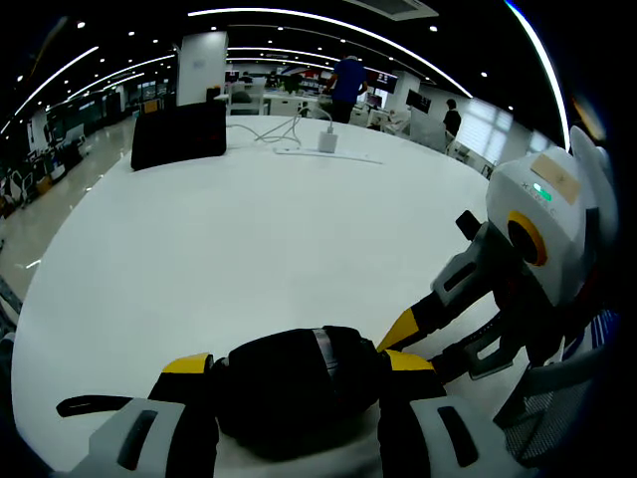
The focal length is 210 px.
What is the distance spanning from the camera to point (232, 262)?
20.2cm

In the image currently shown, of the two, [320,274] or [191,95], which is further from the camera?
[191,95]

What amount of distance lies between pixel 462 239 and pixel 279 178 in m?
0.356

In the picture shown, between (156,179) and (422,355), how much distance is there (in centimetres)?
46.3

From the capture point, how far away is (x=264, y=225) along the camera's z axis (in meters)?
0.250

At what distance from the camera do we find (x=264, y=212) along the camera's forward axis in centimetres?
26.8

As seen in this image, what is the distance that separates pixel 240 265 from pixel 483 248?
0.210m

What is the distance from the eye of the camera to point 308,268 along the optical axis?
0.703 feet

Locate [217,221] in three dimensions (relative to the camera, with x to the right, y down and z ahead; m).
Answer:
(-0.111, -0.038, 0.241)

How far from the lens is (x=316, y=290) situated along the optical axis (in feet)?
0.646

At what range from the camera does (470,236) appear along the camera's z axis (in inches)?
6.48

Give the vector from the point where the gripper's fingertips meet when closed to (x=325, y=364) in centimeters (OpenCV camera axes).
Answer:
(0.4, -1.4, -4.0)

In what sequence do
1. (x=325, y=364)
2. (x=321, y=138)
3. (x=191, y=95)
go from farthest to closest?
(x=191, y=95), (x=321, y=138), (x=325, y=364)

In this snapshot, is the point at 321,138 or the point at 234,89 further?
the point at 234,89

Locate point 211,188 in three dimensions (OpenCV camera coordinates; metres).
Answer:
(-0.149, -0.098, 0.292)

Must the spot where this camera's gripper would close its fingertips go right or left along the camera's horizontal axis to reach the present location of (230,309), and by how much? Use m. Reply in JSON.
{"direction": "left", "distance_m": 0.070}

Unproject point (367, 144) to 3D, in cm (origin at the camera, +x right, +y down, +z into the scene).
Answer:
(20.9, -37.8, 65.7)

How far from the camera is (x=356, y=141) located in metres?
0.654

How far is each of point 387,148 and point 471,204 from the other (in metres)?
0.368

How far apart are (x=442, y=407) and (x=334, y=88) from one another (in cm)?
288.7

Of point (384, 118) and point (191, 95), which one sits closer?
point (384, 118)

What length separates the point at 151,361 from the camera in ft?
0.381

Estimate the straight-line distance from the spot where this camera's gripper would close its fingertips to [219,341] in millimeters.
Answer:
80

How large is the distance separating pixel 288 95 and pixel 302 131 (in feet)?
8.548

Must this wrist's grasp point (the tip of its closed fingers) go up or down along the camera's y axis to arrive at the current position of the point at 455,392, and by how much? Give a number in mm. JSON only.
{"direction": "down", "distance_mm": 75}

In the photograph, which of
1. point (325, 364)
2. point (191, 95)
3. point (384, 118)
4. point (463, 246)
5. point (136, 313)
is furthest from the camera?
point (191, 95)

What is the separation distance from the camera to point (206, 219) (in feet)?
0.788
